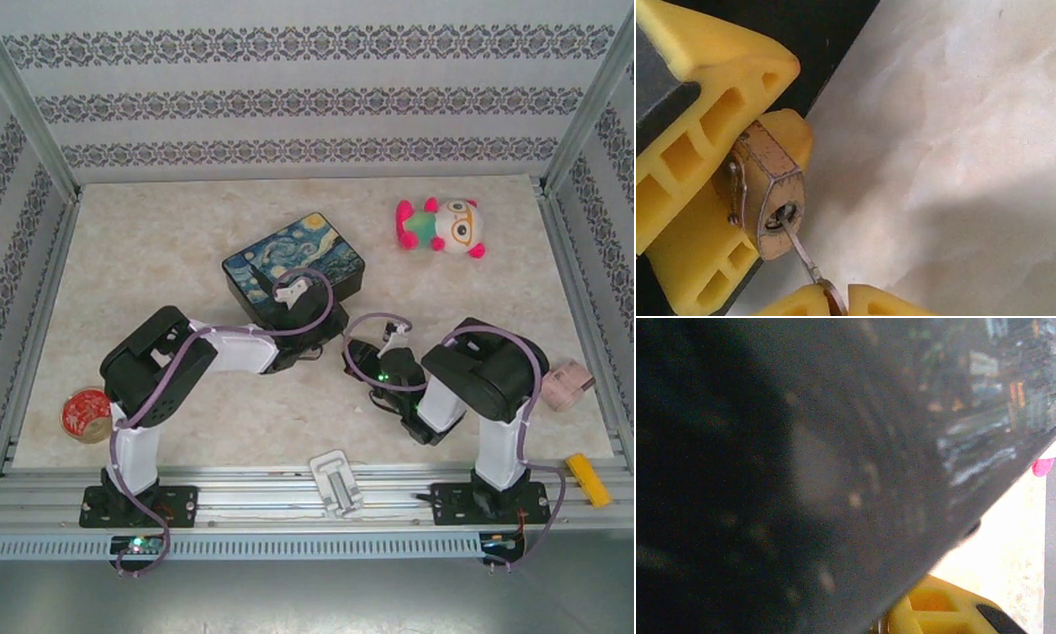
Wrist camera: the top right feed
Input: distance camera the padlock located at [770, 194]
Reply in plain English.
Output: Judging by eye, the padlock located at [770, 194] is 0.097 meters from the camera.
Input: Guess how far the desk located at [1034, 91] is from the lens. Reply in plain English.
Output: The z-distance from the camera to the desk located at [1034, 91] is 0.097 meters.
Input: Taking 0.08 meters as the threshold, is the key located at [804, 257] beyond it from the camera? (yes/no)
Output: Yes
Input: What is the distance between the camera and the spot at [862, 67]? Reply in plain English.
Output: The estimated depth of the spot at [862, 67] from the camera is 0.154 meters.
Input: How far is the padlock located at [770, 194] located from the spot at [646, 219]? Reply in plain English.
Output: The direct distance between the padlock located at [770, 194] and the spot at [646, 219] works out to 0.025 meters.
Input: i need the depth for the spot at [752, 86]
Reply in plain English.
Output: The spot at [752, 86] is at a depth of 0.099 meters.
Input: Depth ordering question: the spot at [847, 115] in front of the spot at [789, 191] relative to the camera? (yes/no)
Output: No
